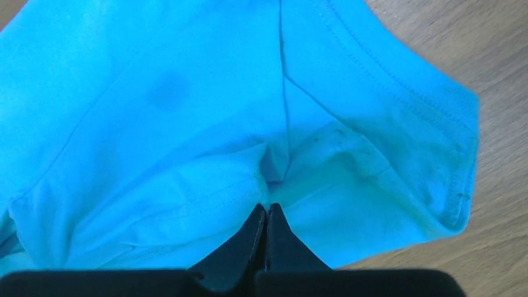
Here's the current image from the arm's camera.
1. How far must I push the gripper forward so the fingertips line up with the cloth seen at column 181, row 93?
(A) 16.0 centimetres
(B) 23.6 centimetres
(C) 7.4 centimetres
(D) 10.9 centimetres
C
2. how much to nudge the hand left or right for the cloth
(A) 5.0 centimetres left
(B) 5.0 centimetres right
A
